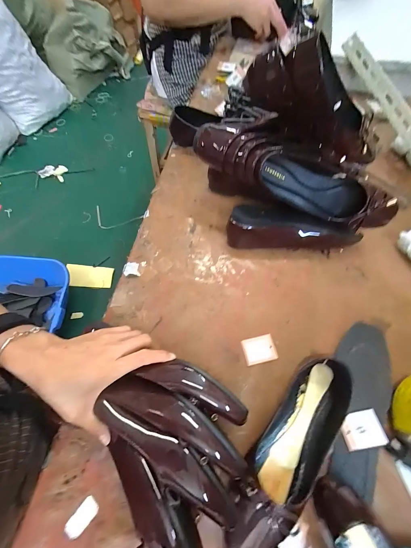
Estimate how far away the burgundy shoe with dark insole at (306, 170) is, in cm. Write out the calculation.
Edge pixels: (193, 148), (398, 204)
Real span ≈ 35.3 cm
Span in pixels = √((398 − 193)² + (204 − 148)²) = 213 px
Focal length ≈ 230 px
Depth = focal length × real span ÷ span in pixels = 230 × 35.3 ÷ 213 = 38.1 cm
